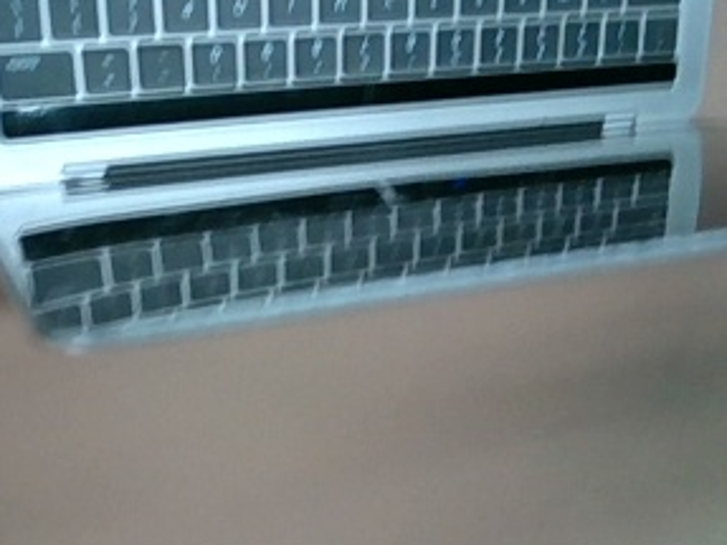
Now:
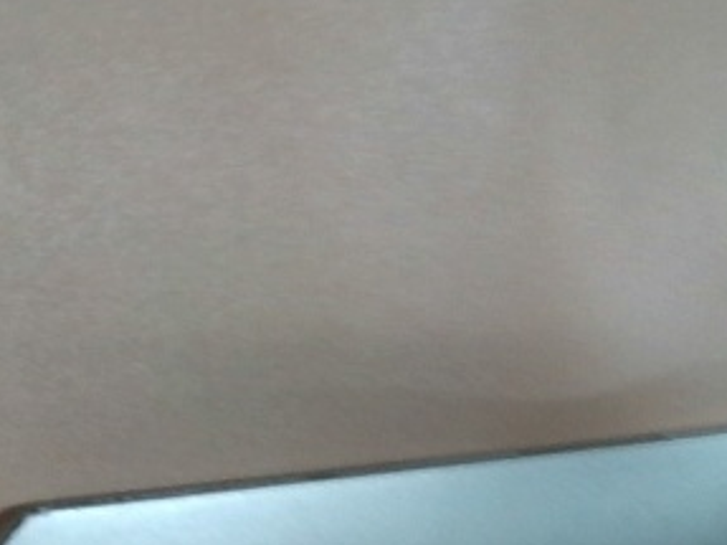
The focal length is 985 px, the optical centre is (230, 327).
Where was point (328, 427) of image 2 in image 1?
out of view
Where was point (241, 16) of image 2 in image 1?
out of view
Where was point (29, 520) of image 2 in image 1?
out of view
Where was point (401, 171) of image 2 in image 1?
out of view
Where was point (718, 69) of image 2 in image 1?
out of view
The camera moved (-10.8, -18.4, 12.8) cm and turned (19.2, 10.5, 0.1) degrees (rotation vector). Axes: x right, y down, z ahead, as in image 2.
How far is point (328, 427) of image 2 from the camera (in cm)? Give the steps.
In image 1: out of view, so can't triangulate
Estimated depth ≈ 21.1 cm
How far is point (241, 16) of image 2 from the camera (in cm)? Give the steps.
In image 1: out of view, so can't triangulate
Estimated depth ≈ 20.0 cm
